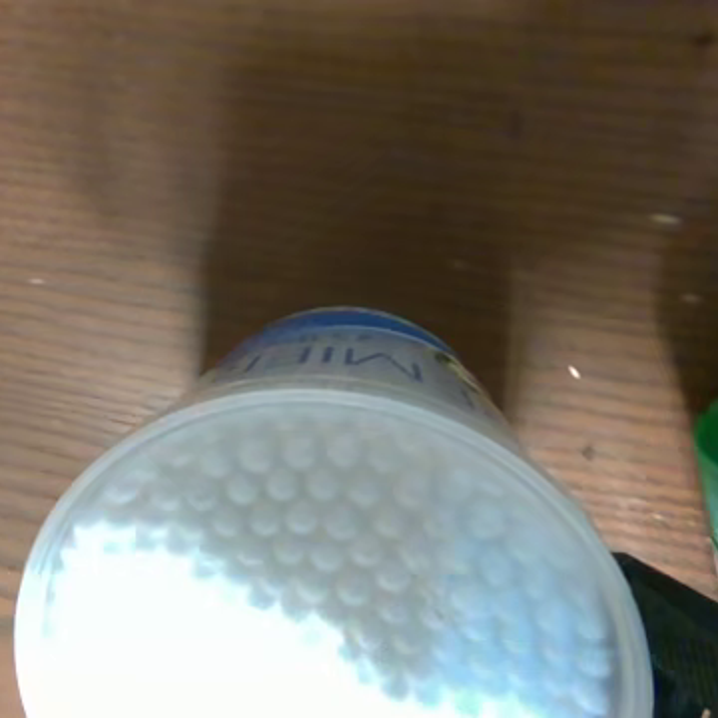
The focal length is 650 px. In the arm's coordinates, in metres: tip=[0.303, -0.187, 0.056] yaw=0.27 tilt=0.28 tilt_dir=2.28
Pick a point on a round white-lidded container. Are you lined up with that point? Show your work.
Round white-lidded container: at (314, 557)
Spot straight below the gripper: (261, 589)
Gap right in the image: about 0.008 m
Gap up in the image: about 0.015 m
Image right, in the arm's axes = (cos(yaw), sin(yaw)) = (cos(0.27), sin(0.27)) = (0.964, 0.267)
Image up, in the arm's axes = (-sin(yaw), cos(yaw)) = (-0.267, 0.964)
Move = gap right * image right + gap up * image up = 0.008 * (0.964, 0.267) + 0.015 * (-0.267, 0.964) = (0.004, 0.017) m
Goal = tip + move = (0.303, -0.187) + (0.004, 0.017) = (0.307, -0.170) m
Length of the move = sqrt(0.004^2 + 0.017^2) = 0.017 m
Lined up (within 0.02 m)? 0.017 < 0.02, so yes
